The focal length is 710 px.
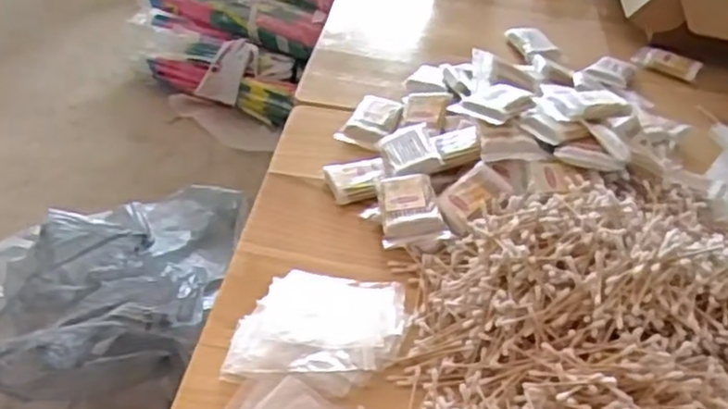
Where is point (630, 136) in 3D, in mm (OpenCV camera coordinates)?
(278, -71, 738)

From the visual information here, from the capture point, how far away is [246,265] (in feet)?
2.199

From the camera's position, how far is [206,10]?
1726mm

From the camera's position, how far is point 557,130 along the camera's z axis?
0.710 m

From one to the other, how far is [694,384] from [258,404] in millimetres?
321

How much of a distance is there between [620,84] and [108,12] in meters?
1.598

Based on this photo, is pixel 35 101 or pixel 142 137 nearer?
pixel 142 137

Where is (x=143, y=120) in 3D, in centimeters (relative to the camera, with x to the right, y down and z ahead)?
(-51.7, -19.6, 165.7)

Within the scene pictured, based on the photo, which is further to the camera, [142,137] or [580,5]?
[142,137]

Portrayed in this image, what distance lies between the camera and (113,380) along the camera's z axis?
980 millimetres

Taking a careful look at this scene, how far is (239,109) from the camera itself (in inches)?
65.07

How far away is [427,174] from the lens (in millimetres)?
725

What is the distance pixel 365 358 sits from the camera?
0.558m

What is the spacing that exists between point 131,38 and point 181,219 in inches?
31.34

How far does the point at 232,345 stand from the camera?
0.588 m

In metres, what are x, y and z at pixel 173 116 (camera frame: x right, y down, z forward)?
(-0.452, -0.210, 1.682)

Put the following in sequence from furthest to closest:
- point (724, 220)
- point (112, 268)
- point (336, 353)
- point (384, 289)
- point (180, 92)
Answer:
point (180, 92) → point (112, 268) → point (724, 220) → point (384, 289) → point (336, 353)

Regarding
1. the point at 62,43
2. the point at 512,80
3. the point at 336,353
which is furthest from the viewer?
the point at 62,43

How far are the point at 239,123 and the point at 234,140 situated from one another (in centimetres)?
6.2

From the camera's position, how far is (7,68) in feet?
6.171

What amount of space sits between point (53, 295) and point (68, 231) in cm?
10.3

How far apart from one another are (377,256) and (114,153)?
104.4 cm

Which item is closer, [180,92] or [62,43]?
[180,92]
